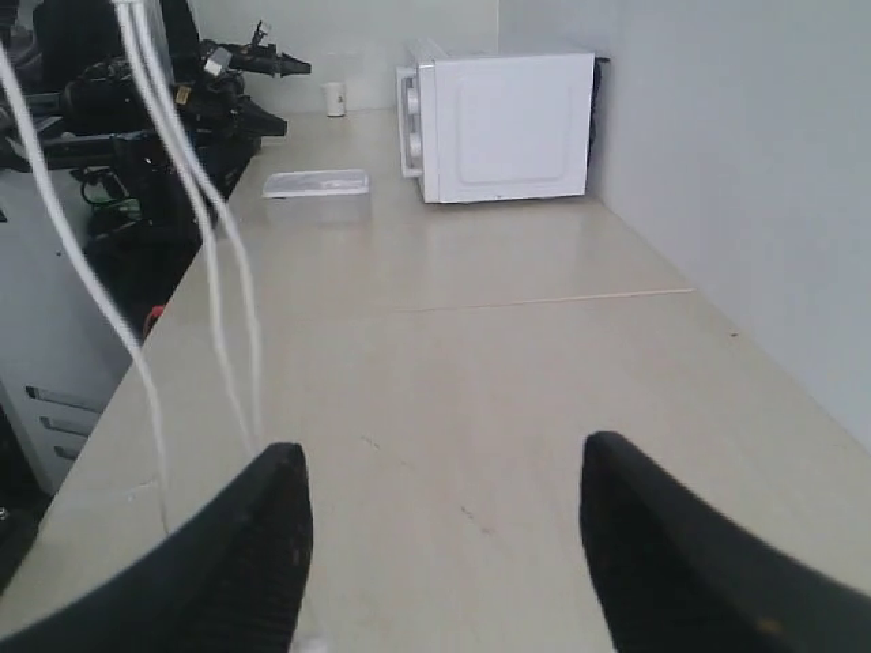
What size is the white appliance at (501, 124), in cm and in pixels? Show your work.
Real size: about 34.8 cm
Edge pixels: (399, 119), (589, 129)
Size in pixels = sqrt((589 - 399)^2 + (129 - 119)^2) = 190 px
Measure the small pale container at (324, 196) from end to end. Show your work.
Real size: about 18.1 cm
Edge pixels: (264, 197), (369, 197)
Size in pixels = 369 - 264 = 105 px
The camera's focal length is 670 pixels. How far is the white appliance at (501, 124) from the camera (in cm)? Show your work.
Depth = focal length * real size / size in pixels = 670 * 34.8 / 190 = 122.7 cm
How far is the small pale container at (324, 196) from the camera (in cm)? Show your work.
Depth = focal length * real size / size in pixels = 670 * 18.1 / 105 = 115.5 cm
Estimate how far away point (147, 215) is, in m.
1.139
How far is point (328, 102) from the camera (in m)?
2.120
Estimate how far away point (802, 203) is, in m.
0.678
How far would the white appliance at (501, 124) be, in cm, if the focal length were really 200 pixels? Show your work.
Depth = focal length * real size / size in pixels = 200 * 34.8 / 190 = 36.6 cm
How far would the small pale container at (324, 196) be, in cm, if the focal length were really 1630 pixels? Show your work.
Depth = focal length * real size / size in pixels = 1630 * 18.1 / 105 = 281.0 cm
